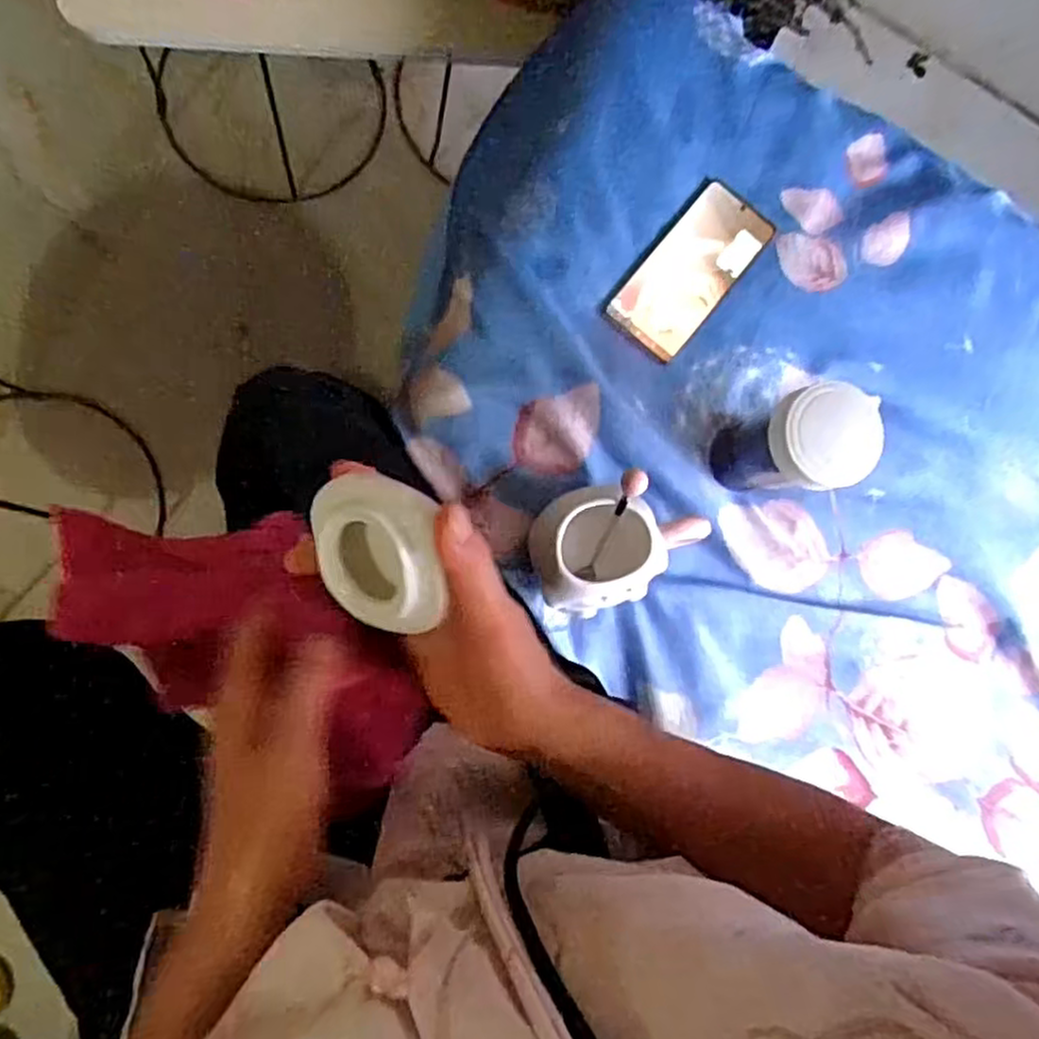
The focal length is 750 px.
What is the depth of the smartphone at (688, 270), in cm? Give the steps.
Edge pixels: (745, 202), (632, 339)
Physical size parallel to the image plane ≈ 15.2 cm
Size in pixels = √((745 − 632)² + (339 − 202)²) = 178 px
Depth = focal length × physical size / size in pixels = 750 × 15.2 / 178 = 64.0 cm
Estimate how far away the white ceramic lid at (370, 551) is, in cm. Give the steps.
Edge pixels: (376, 471), (376, 629)
Physical size parallel to the image plane ≈ 7.5 cm
Size in pixels = 629 − 471 = 158 px
Depth = focal length × physical size / size in pixels = 750 × 7.5 / 158 = 35.6 cm
